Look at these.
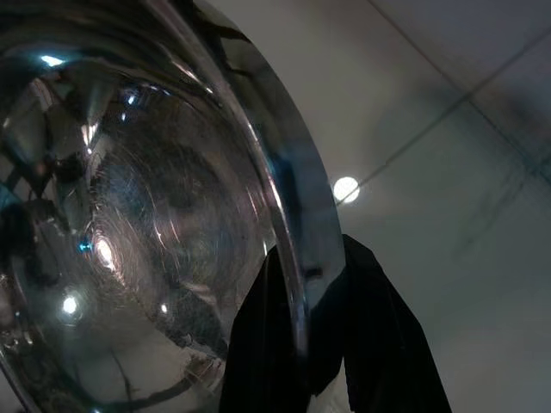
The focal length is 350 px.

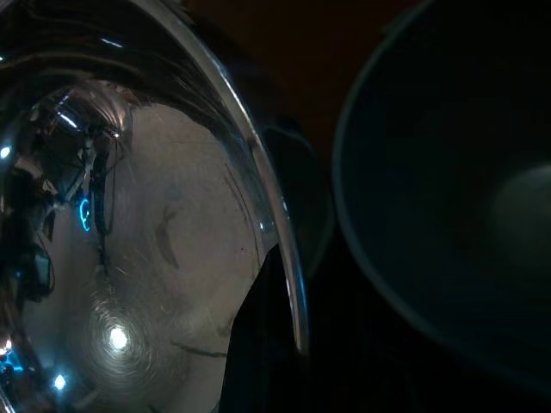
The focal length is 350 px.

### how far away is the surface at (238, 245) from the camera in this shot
12.4 centimeters.

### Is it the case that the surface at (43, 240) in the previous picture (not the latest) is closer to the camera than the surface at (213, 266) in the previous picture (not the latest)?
Nope.

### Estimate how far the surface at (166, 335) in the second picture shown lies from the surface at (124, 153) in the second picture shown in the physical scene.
7.9 centimeters.

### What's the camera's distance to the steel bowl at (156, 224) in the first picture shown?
13.6 centimeters.

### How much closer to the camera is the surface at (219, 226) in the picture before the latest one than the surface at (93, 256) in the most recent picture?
4.3 centimeters.

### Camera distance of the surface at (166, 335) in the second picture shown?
14.8 centimeters.

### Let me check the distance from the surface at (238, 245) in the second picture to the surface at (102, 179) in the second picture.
7.6 centimeters.

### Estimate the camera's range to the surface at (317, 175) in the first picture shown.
7.1 centimeters.

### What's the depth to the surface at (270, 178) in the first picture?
6.5 centimeters.

